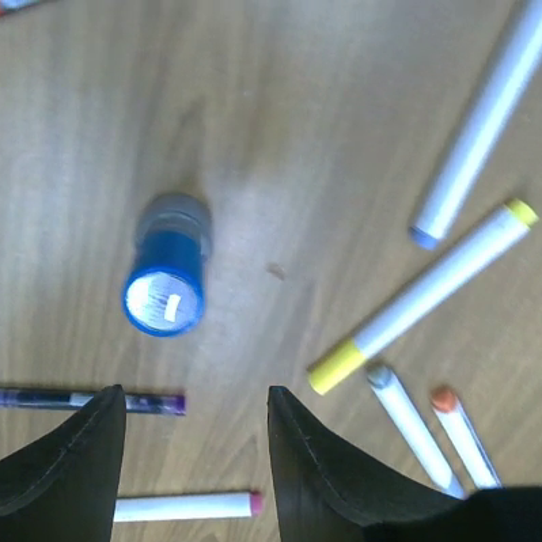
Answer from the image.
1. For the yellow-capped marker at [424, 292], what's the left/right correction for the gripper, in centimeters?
right by 9.9 centimeters
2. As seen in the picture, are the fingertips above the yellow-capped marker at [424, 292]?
no
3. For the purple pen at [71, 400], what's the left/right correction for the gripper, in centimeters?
left by 6.8 centimeters
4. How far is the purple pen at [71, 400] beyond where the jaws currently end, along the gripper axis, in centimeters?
6.7 centimeters
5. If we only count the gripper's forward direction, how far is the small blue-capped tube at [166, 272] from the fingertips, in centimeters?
4.2 centimeters
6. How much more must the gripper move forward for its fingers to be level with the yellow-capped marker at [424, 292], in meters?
0.083 meters
